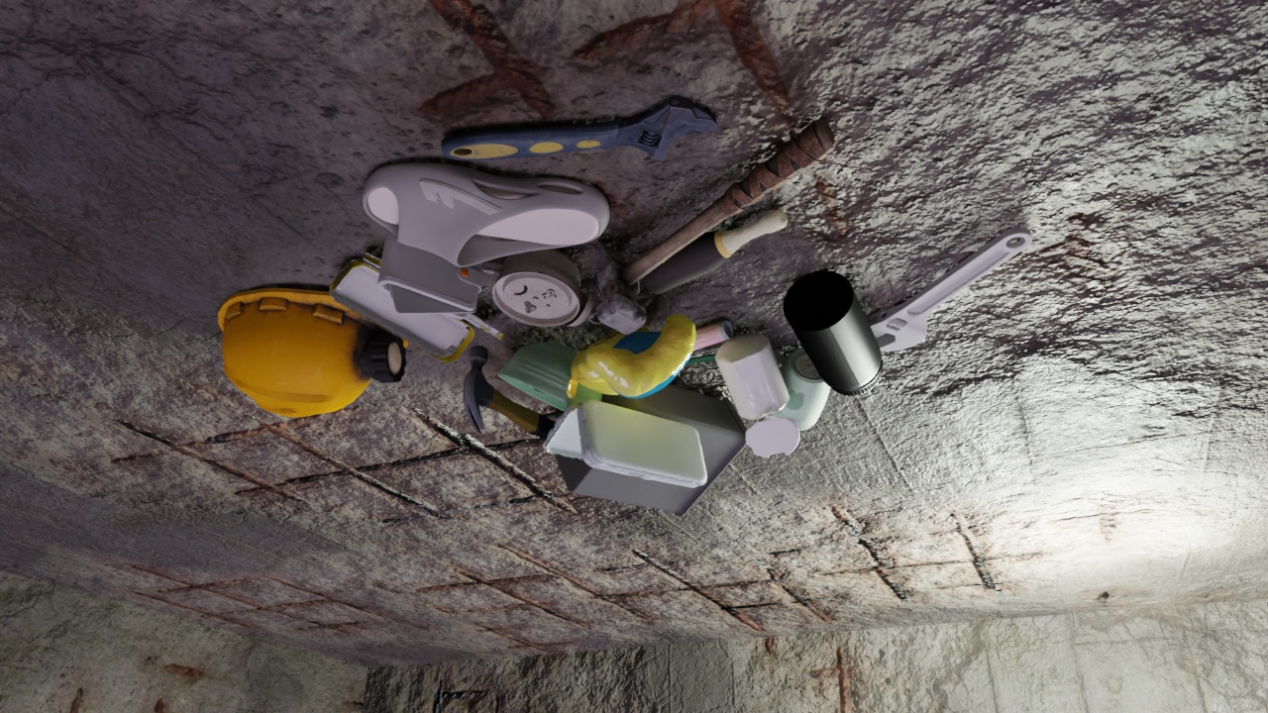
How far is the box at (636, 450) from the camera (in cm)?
122.5
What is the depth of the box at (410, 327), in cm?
114.8
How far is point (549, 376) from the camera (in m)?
1.214
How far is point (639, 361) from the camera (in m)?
1.077
